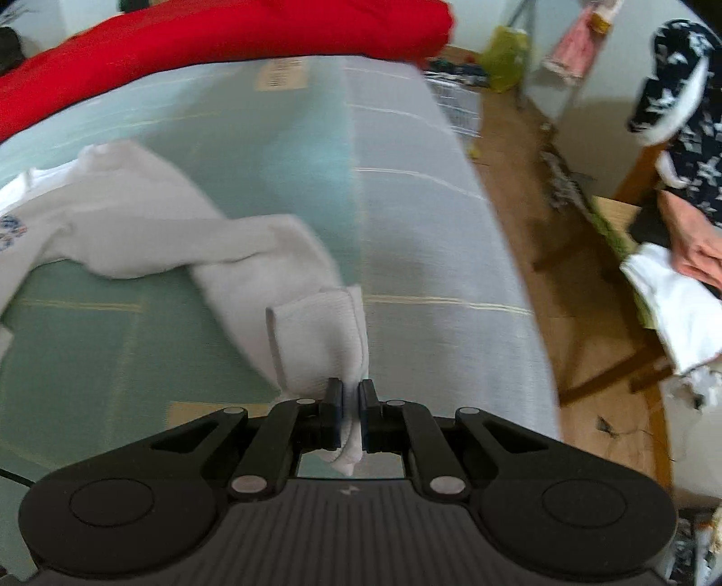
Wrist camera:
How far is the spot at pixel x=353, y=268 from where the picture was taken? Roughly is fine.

11 inches

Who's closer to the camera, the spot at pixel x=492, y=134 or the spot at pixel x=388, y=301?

the spot at pixel x=388, y=301

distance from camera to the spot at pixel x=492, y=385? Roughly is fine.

10 inches

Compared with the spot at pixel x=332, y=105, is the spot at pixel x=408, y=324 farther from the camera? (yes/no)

no

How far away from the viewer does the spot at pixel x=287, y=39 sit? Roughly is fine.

18 inches

